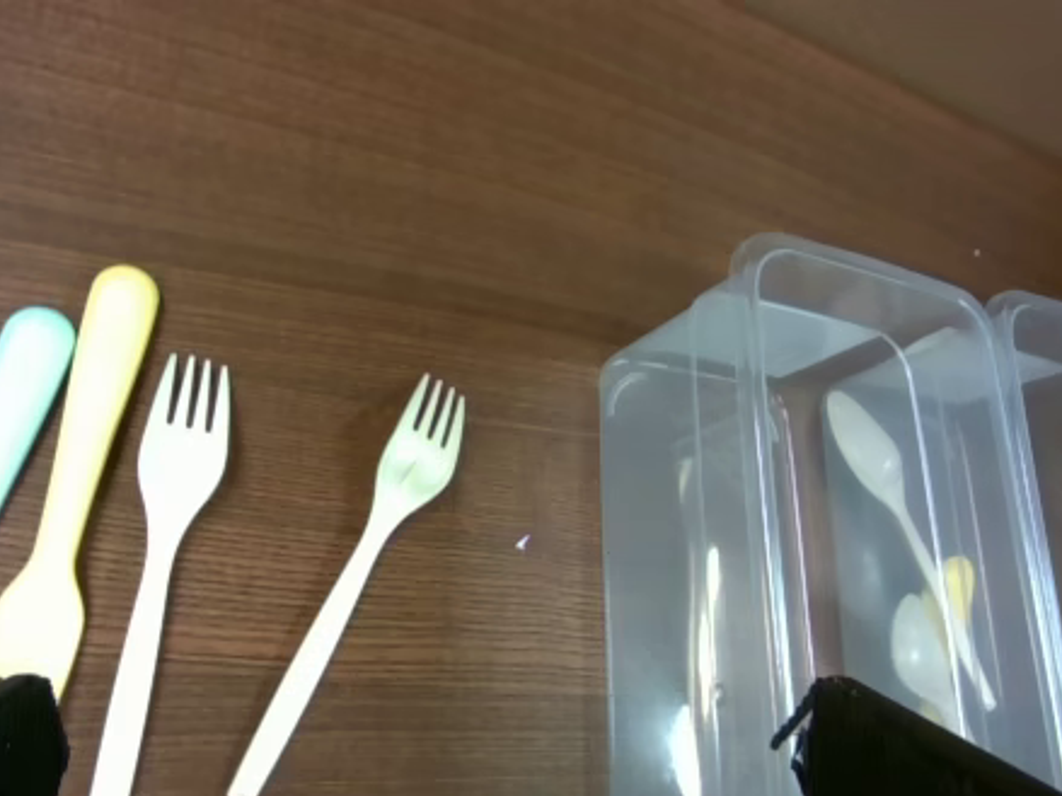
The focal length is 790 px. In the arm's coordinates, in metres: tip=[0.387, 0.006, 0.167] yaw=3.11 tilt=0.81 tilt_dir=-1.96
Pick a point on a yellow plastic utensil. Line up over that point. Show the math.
Yellow plastic utensil: pixel (39, 618)
Spot straight below the gripper: (242, 685)
Offset right in the image: about -0.063 m
Offset up in the image: about 0.019 m
Image right, in the arm's axes = (cos(yaw), sin(yaw)) = (cos(3.11), sin(3.11)) = (-1.000, 0.032)
Image up, in the arm's axes = (-sin(yaw), cos(yaw)) = (-0.032, -1.000)
Move = offset right * image right + offset up * image up = -0.063 * (-1.000, 0.032) + 0.019 * (-0.032, -1.000) = (0.062, -0.021) m
Goal = tip + move = (0.387, 0.006) + (0.062, -0.021) = (0.449, -0.015) m
Distance to move = sqrt(0.062^2 + (-0.021)^2) = 0.065 m
Lined up before moving (within 0.02 m)? 0.065 >= 0.02, so no
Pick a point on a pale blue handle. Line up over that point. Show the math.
Pale blue handle: pixel (30, 361)
Spot straight below the gripper: (242, 685)
Offset right in the image: about -0.076 m
Offset up in the image: about 0.098 m
Image right, in the arm's axes = (cos(yaw), sin(yaw)) = (cos(3.11), sin(3.11)) = (-1.000, 0.032)
Image up, in the arm's axes = (-sin(yaw), cos(yaw)) = (-0.032, -1.000)
Move = offset right * image right + offset up * image up = -0.076 * (-1.000, 0.032) + 0.098 * (-0.032, -1.000) = (0.073, -0.100) m
Goal = tip + move = (0.387, 0.006) + (0.073, -0.100) = (0.460, -0.094) m
Distance to move = sqrt(0.073^2 + (-0.100)^2) = 0.124 m
Lined up before moving (within 0.02 m)? 0.124 >= 0.02, so no
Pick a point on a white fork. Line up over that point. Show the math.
White fork: pixel (417, 468)
Spot straight below the gripper: (242, 685)
Offset right in the image: about 0.056 m
Offset up in the image: about 0.076 m
Image right, in the arm's axes = (cos(yaw), sin(yaw)) = (cos(3.11), sin(3.11)) = (-1.000, 0.032)
Image up, in the arm's axes = (-sin(yaw), cos(yaw)) = (-0.032, -1.000)
Move = offset right * image right + offset up * image up = 0.056 * (-1.000, 0.032) + 0.076 * (-0.032, -1.000) = (-0.058, -0.074) m
Goal = tip + move = (0.387, 0.006) + (-0.058, -0.074) = (0.329, -0.068) m
Distance to move = sqrt((-0.058)^2 + (-0.074)^2) = 0.094 m
Lined up before moving (within 0.02 m)? 0.094 >= 0.02, so no
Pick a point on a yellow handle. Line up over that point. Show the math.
Yellow handle: pixel (122, 303)
Spot straight below the gripper: (242, 685)
Offset right in the image: about -0.051 m
Offset up in the image: about 0.122 m
Image right, in the arm's axes = (cos(yaw), sin(yaw)) = (cos(3.11), sin(3.11)) = (-1.000, 0.032)
Image up, in the arm's axes = (-sin(yaw), cos(yaw)) = (-0.032, -1.000)
Move = offset right * image right + offset up * image up = -0.051 * (-1.000, 0.032) + 0.122 * (-0.032, -1.000) = (0.047, -0.124) m
Goal = tip + move = (0.387, 0.006) + (0.047, -0.124) = (0.434, -0.118) m
Distance to move = sqrt(0.047^2 + (-0.124)^2) = 0.133 m
Lined up before moving (within 0.02 m)? 0.133 >= 0.02, so no
